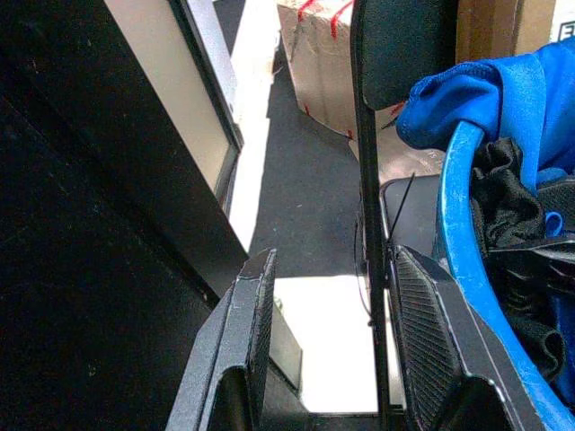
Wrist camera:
**farther from camera: pixel (532,237) than pixel (190,57)? (yes/no)**
no

**farther from camera: pixel (238,101) than pixel (525,244)? (yes/no)**
yes

**farther from camera: pixel (331,266) than pixel (473,155)? (yes/no)**
yes

**What's the distance from my viewpoint to pixel (419,26)?**
roughly 13.3 inches

**what is distance between pixel (473,155) and pixel (525,244)**
roughly 2.1 inches

